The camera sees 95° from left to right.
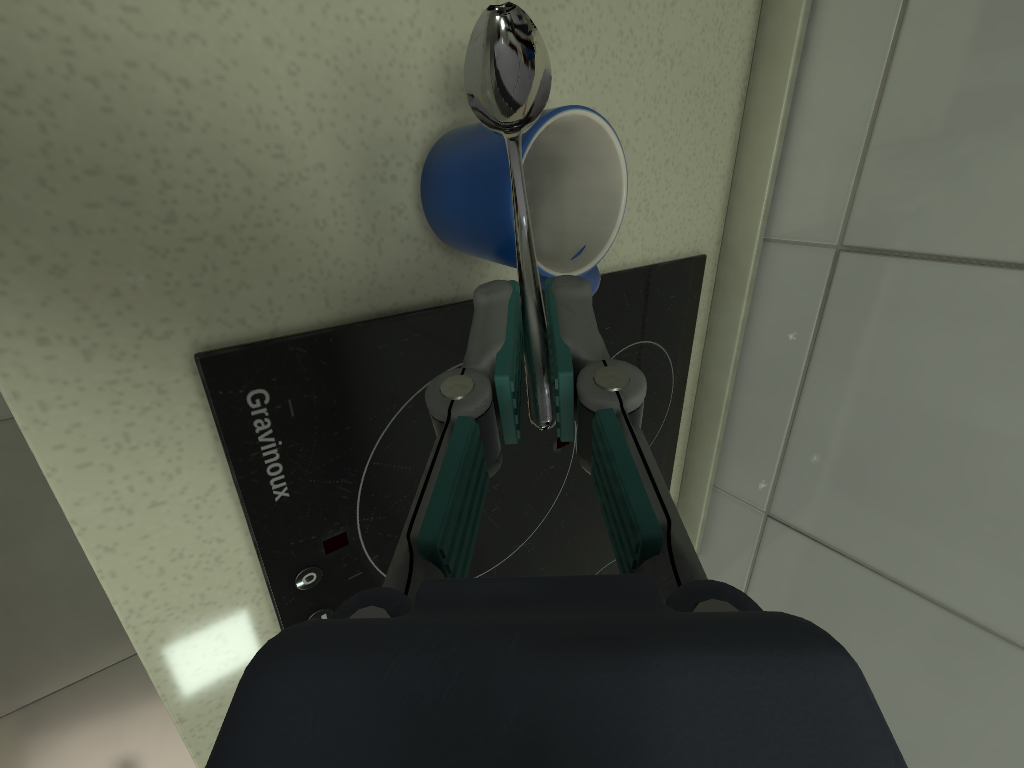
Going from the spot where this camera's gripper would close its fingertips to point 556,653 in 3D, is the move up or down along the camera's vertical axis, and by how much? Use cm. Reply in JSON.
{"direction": "down", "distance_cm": 4.2}

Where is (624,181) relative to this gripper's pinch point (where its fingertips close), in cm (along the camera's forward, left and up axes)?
(11.3, -5.3, 9.5)

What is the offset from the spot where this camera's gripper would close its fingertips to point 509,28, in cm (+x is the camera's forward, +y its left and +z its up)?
(2.1, 0.7, 10.6)

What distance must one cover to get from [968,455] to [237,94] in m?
0.566

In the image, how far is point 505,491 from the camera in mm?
407

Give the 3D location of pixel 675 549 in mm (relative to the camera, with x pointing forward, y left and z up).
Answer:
(78, -27, -28)

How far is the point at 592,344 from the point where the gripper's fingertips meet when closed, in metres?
0.027

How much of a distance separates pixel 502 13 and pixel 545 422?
136 millimetres

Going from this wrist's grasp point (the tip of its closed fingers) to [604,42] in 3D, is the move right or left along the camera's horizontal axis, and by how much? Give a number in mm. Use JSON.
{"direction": "right", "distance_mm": 58}

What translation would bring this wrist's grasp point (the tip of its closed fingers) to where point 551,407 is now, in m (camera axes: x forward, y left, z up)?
(0.014, -0.006, -0.020)

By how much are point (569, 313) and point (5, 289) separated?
0.760 ft

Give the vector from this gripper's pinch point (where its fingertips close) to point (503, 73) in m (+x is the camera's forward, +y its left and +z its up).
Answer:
(0.024, 0.009, 0.093)

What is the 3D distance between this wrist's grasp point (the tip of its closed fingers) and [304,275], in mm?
177

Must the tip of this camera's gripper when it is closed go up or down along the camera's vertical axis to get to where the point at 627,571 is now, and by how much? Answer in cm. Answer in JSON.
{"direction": "down", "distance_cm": 4.7}

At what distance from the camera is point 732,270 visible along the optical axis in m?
0.490

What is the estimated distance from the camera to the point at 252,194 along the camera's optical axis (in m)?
0.230

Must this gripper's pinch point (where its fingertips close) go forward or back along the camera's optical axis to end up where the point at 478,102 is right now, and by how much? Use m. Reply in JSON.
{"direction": "forward", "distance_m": 0.020}

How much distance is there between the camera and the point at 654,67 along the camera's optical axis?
0.361m

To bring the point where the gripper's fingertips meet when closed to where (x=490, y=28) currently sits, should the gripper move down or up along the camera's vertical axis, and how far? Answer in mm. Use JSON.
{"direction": "up", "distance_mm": 106}

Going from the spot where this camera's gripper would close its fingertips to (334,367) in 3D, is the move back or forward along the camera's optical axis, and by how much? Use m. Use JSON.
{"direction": "forward", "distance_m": 0.142}
